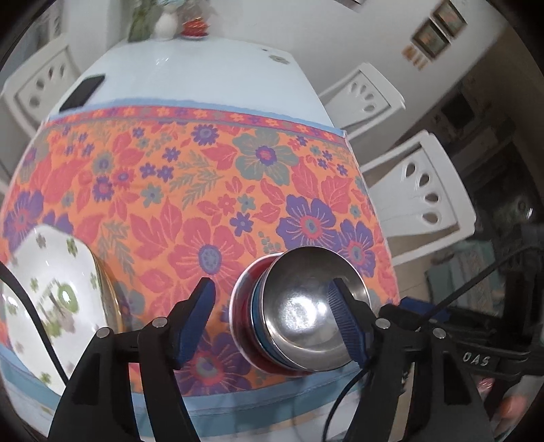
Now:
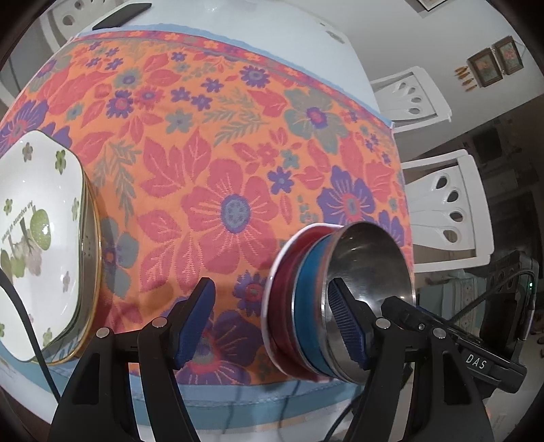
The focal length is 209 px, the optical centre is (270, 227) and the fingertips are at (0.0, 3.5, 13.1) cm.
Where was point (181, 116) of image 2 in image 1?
[152, 190]
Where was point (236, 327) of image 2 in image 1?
[229, 345]
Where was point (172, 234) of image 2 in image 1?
[167, 284]
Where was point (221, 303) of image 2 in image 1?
[213, 328]
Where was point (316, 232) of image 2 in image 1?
[265, 263]
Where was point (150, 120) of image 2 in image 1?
[130, 199]
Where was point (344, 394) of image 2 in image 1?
[338, 391]
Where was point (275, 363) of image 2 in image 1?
[260, 369]
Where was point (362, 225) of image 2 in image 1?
[297, 250]
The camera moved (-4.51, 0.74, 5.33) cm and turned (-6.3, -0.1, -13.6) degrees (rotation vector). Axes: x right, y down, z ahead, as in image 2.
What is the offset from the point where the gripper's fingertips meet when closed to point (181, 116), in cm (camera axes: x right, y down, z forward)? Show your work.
Same point in image 1: (152, 190)
Lens distortion: too large to triangulate
Estimated depth ≈ 19.5 cm
Right of the camera ≈ -10.0 cm
Down from the camera ≈ -12.4 cm
From the fingertips = (right, down, depth) - fingertips = (-10.0, -12.4, 19.5) - (0.0, 3.5, 13.1) = (-10.0, -15.9, 6.4) cm
Would closing now pinch that exact spot? no
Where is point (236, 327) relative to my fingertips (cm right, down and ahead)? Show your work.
Same point in image 1: (229, 345)
Lens distortion: too large to triangulate
Estimated depth ≈ 17.6 cm
Right of the camera ≈ -3.1 cm
Down from the camera ≈ 9.3 cm
From the fingertips = (right, down, depth) - fingertips = (-3.1, 9.3, 17.6) - (0.0, 3.5, 13.1) = (-3.1, 5.8, 4.5) cm
Would closing now pinch that exact spot? no
